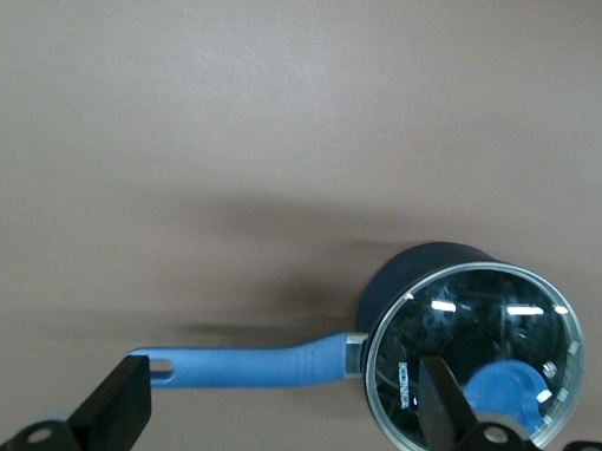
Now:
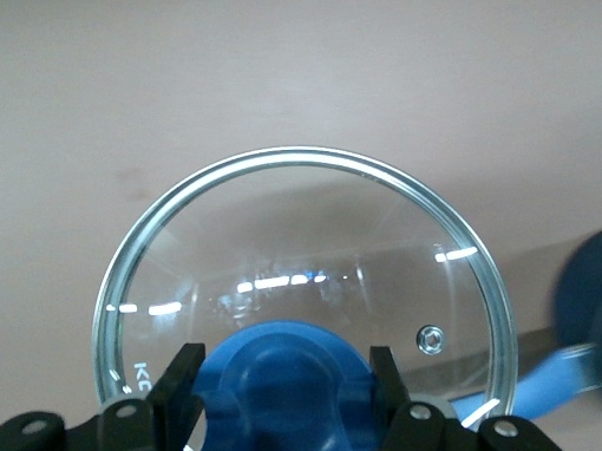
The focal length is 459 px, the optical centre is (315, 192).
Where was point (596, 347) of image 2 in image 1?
[367, 341]
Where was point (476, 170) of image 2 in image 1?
[329, 150]
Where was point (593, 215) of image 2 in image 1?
[421, 228]
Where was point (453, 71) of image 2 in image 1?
[338, 49]
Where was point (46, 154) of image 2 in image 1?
out of view
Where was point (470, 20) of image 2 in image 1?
[369, 7]
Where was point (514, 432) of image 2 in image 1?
on the gripper
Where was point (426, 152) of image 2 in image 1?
[289, 117]
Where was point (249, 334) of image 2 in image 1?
moved
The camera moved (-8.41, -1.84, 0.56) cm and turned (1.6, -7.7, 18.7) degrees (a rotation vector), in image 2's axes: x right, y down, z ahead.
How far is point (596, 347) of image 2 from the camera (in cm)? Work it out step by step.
In image 1: (367, 341)
Lens distortion: small
Corrected for the turn = (367, 341) rotated by (-1.6, 7.7, -18.7) degrees = (480, 324)
Parallax in x = 480 - 596 = -116 px
Pixels from centre = 480 - 315 = 165 px
Depth = (focal length * move right - pixels from centre * move ahead) / parallax = (459 * (-8.41) - 165 * 0.56) / (-116) = (-3860.19 - 92.4) / (-116) = -3952.59 / (-116) = 34.1 cm
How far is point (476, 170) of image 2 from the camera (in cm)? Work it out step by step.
In image 1: (329, 150)
Lens distortion: small
Corrected for the turn = (329, 150) rotated by (-1.6, 7.7, -18.7) degrees = (378, 150)
Parallax in x = 378 - 476 = -98 px
Pixels from centre = 378 - 315 = 63 px
Depth = (focal length * move right - pixels from centre * move ahead) / parallax = (459 * (-8.41) - 63 * 0.56) / (-98) = (-3860.19 - 35.28) / (-98) = -3895.47 / (-98) = 39.7 cm
